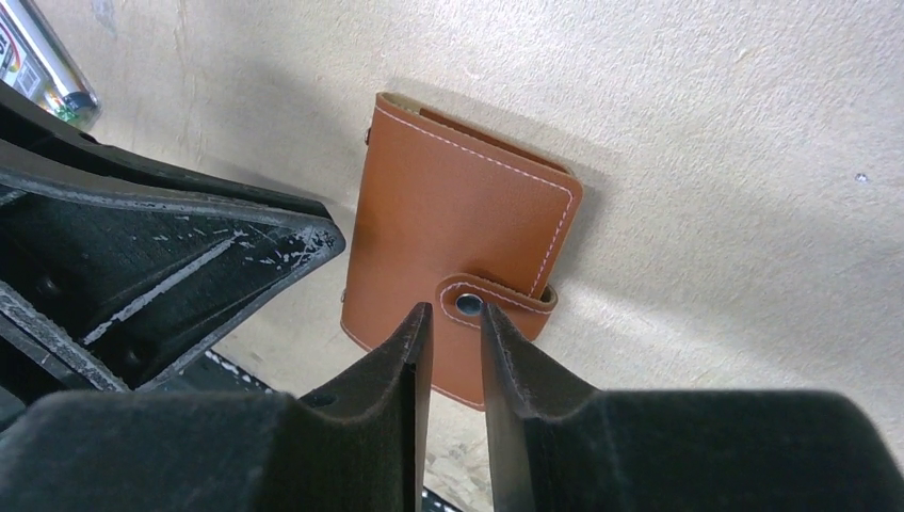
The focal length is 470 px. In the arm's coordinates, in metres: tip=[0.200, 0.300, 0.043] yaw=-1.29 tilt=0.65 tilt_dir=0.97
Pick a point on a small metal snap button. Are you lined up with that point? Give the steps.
Small metal snap button: pixel (469, 303)
Going straight down, the gripper lands at: (472, 293)
Gap right in the picture ~ -0.001 m
Gap up in the picture ~ -0.005 m
Picture right, in the arm's axes = (cos(yaw), sin(yaw)) = (cos(-1.29), sin(-1.29)) = (0.277, -0.961)
Picture up, in the arm's axes = (-sin(yaw), cos(yaw)) = (0.961, 0.277)
Move = gap right * picture right + gap up * picture up = -0.001 * (0.277, -0.961) + (-0.005) * (0.961, 0.277) = (-0.005, 0.000) m
New position = tip + move = (0.200, 0.300) + (-0.005, 0.000) = (0.195, 0.300) m
Distance to move = sqrt((-0.005)**2 + 0.000**2) = 0.005 m
Lined up (within 0.02 m)? 0.005 < 0.02, so yes
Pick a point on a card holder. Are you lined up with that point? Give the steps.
Card holder: pixel (469, 203)
Going straight down, the gripper lands at: (472, 293)
Gap right in the picture ~ -0.005 m
Gap up in the picture ~ 0.031 m
Picture right, in the arm's axes = (cos(yaw), sin(yaw)) = (cos(-1.29), sin(-1.29)) = (0.277, -0.961)
Picture up, in the arm's axes = (-sin(yaw), cos(yaw)) = (0.961, 0.277)
Move = gap right * picture right + gap up * picture up = -0.005 * (0.277, -0.961) + 0.031 * (0.961, 0.277) = (0.028, 0.013) m
New position = tip + move = (0.200, 0.300) + (0.028, 0.013) = (0.228, 0.313) m
Distance to move = sqrt(0.028**2 + 0.013**2) = 0.031 m
Lined up (within 0.02 m)? 0.031 >= 0.02, so no
